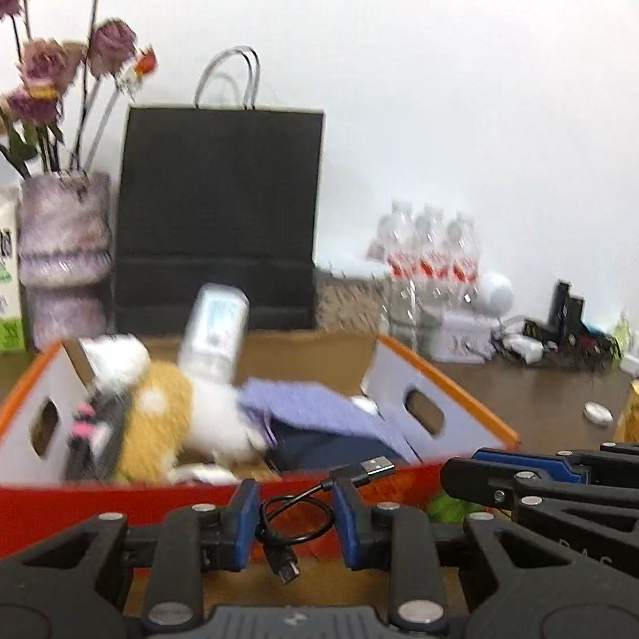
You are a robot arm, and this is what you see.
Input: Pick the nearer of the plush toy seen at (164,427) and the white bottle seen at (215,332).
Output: The plush toy
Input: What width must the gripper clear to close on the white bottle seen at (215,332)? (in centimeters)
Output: 4.7 cm
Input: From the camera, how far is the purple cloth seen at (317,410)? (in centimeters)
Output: 32.1 cm
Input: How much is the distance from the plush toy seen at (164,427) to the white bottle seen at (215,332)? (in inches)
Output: 3.6 in
